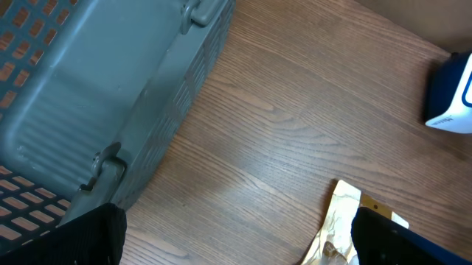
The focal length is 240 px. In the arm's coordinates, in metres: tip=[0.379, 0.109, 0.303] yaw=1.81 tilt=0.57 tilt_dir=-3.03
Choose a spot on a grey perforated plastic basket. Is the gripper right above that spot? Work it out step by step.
Grey perforated plastic basket: at (107, 59)
Spot straight below the gripper: (221, 172)
Gap right in the picture ≈ -0.196 m
Gap up in the picture ≈ 0.188 m
Picture right, in the arm's axes = (cos(yaw), sin(yaw)) = (cos(1.81), sin(1.81)) = (-0.237, 0.972)
Picture up, in the arm's axes = (-sin(yaw), cos(yaw)) = (-0.972, -0.237)
Move = gap right × picture right + gap up × picture up = -0.196 × (-0.237, 0.972) + 0.188 × (-0.972, -0.237) = (-0.136, -0.235) m
New position = tip + move = (0.379, 0.109) + (-0.136, -0.235) = (0.243, -0.126) m
Length of the move = √((-0.136)² + (-0.235)²) = 0.272 m
Lined up (within 0.02 m)? 0.272 ≥ 0.02, so no
